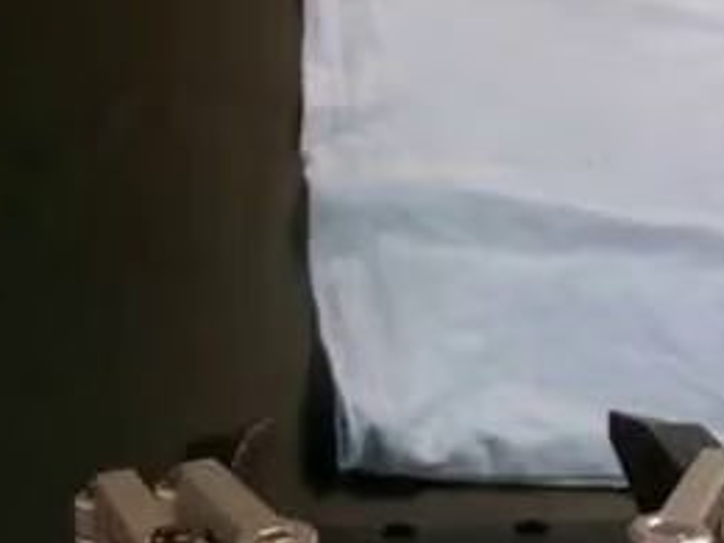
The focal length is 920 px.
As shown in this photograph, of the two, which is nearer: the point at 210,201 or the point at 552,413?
the point at 552,413

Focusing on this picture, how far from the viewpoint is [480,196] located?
33.9 centimetres

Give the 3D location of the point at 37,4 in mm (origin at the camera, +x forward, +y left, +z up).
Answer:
(378, 133, 110)

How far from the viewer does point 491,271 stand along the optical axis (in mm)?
316

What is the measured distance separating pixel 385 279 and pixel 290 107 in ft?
0.318

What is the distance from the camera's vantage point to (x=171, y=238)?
305 mm

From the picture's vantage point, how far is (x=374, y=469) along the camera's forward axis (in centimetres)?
25.8

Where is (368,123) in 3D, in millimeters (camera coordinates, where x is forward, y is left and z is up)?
(358, -3, 58)

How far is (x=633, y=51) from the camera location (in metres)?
0.433

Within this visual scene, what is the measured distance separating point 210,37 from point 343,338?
166 millimetres

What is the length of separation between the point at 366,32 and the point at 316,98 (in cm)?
5.8

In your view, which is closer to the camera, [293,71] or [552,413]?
[552,413]

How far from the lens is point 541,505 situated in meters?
0.261

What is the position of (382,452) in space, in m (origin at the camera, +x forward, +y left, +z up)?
(0.256, -0.006, -0.050)

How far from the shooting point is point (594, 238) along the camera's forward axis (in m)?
0.333

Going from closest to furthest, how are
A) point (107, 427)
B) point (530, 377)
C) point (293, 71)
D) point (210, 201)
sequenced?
point (107, 427) → point (530, 377) → point (210, 201) → point (293, 71)

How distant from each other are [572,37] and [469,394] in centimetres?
22.7

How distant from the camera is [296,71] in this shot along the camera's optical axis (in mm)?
380

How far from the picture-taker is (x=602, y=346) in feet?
0.987

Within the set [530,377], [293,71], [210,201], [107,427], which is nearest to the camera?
[107,427]

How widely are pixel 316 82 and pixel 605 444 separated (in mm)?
187

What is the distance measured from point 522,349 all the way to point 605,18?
9.03 inches

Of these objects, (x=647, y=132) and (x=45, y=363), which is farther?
(x=647, y=132)
